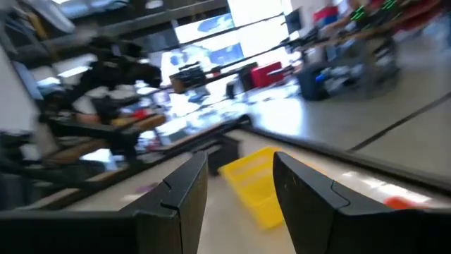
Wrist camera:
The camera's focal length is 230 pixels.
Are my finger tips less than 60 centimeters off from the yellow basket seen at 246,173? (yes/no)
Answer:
yes
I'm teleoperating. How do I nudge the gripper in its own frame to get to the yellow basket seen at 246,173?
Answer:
right 3.2 centimeters; down 18.6 centimeters; forward 29.3 centimeters
